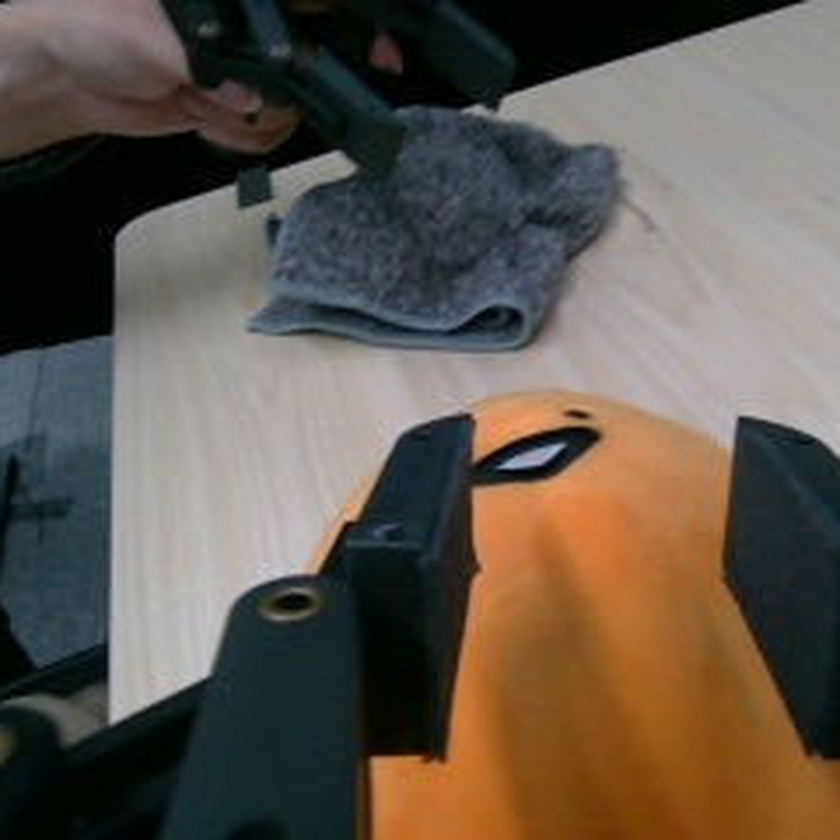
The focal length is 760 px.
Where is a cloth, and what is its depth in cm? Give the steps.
Pixel: (421, 253)
Edges: (289, 213), (582, 245)
Size in pixels = √((582 − 289)² + (245 − 213)²) = 295 px
Actual size ≈ 13.3 cm
Distance = focal length × actual size ÷ size in pixels = 760 × 13.3 ÷ 295 = 34.3 cm
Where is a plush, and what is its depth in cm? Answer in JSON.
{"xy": [624, 736], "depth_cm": 10.9}
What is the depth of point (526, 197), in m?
0.344
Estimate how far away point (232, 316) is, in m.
0.374
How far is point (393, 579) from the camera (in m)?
0.071
